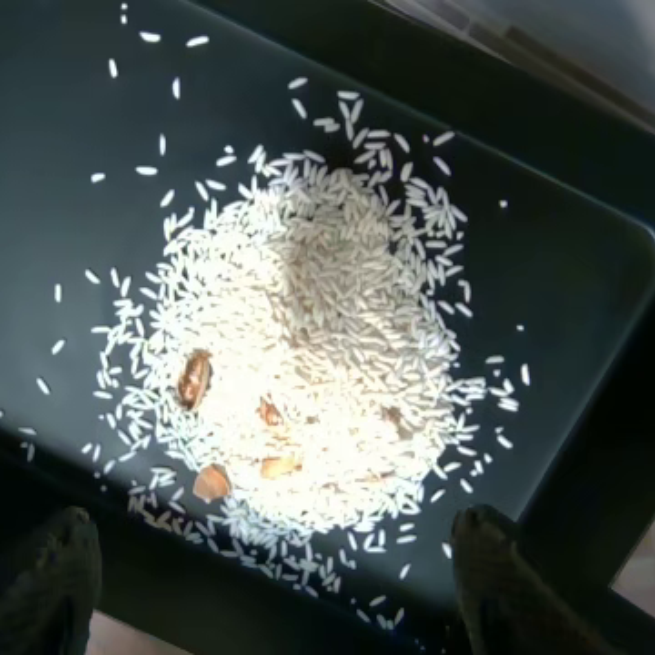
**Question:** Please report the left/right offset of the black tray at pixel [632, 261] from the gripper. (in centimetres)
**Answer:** Looks like 11.8 cm to the right.

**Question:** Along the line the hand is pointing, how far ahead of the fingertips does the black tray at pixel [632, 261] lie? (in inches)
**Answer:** 4.4 in in the pointing direction.

